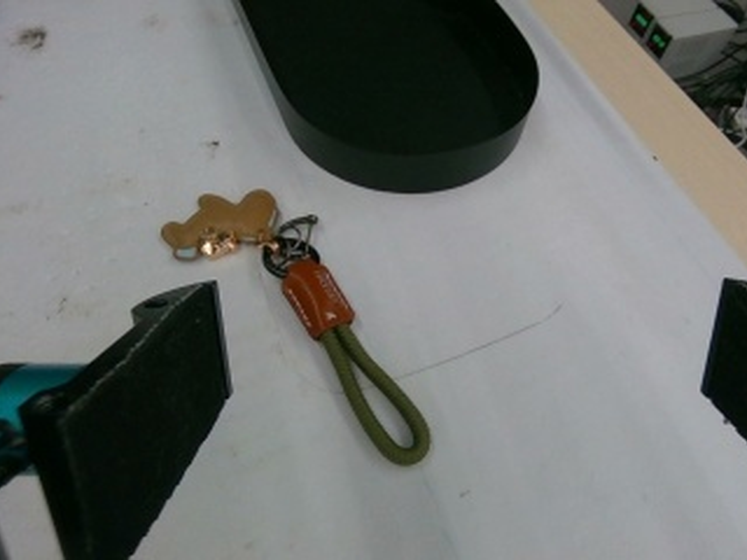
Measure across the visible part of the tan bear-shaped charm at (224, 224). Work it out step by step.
True size ≈ 5.6 cm
Edges: (161, 230), (273, 220)
Size in pixels = √((273 − 161)² + (230 − 220)²) = 112 px
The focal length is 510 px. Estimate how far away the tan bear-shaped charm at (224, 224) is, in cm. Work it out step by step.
Distance = focal length × true size / size in pixels = 510 × 5.6 / 112 = 25.5 cm
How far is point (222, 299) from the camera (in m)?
0.238
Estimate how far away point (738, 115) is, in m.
1.226
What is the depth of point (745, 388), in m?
0.083
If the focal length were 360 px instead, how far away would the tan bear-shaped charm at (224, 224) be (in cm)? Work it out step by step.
Distance = focal length × true size / size in pixels = 360 × 5.6 / 112 = 18.0 cm
